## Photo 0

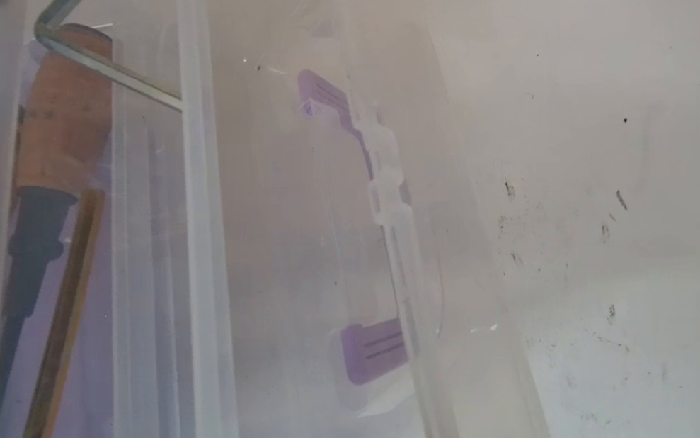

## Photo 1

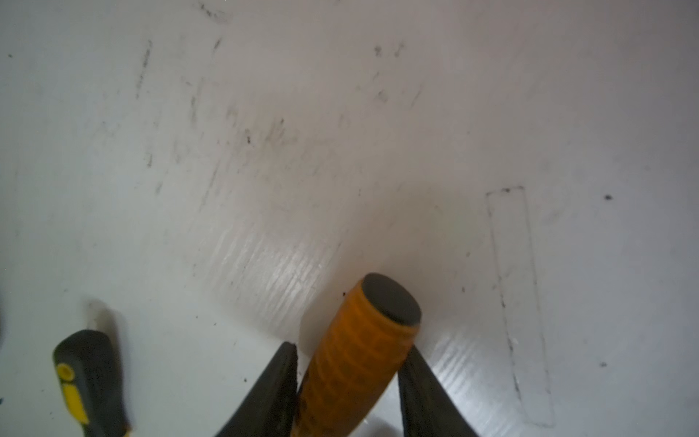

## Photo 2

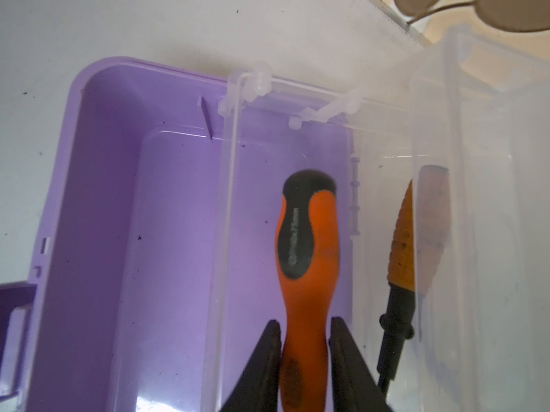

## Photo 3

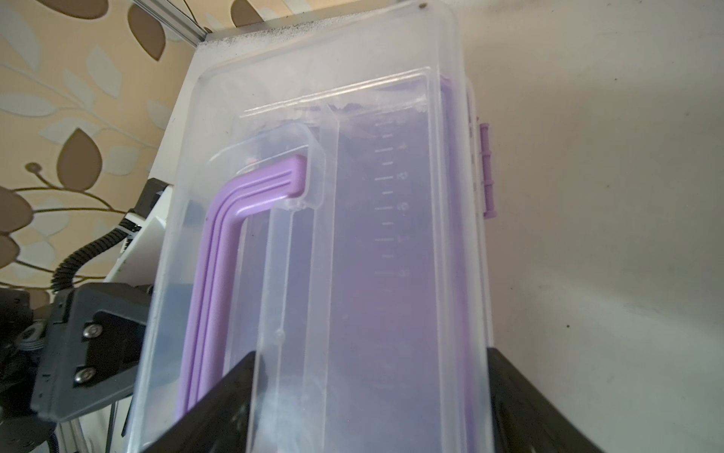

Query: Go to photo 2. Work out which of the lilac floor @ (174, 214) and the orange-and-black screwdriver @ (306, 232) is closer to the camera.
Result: The orange-and-black screwdriver, I think.
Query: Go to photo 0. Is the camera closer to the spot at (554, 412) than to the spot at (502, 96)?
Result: yep
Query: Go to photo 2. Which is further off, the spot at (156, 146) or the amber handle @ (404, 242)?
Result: Probably the spot at (156, 146).
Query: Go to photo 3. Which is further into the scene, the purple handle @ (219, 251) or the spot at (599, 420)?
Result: My answer is the spot at (599, 420).
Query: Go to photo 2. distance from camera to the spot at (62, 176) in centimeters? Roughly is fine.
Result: About 12 centimetres.
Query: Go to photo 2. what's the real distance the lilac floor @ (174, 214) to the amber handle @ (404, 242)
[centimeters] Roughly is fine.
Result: Estimated: 17 centimetres.
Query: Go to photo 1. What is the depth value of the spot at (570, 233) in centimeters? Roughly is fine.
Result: About 8 centimetres from the camera.
